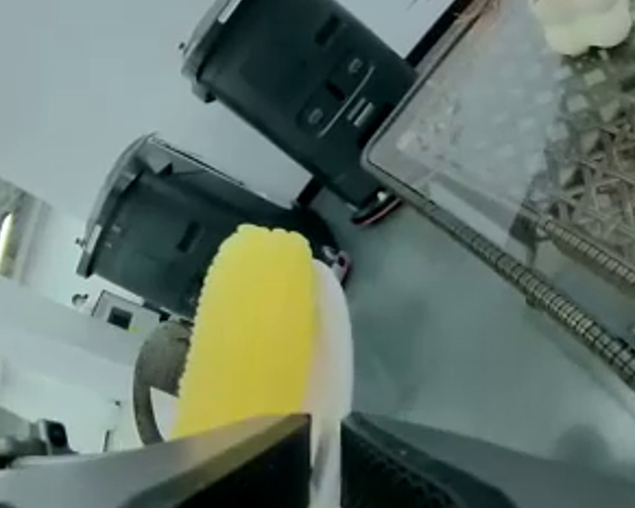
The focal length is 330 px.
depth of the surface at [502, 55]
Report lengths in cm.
37.1 cm
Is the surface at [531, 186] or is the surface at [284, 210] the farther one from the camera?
the surface at [284, 210]
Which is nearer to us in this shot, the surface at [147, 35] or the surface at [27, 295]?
the surface at [27, 295]
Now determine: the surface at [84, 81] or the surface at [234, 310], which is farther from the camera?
the surface at [84, 81]
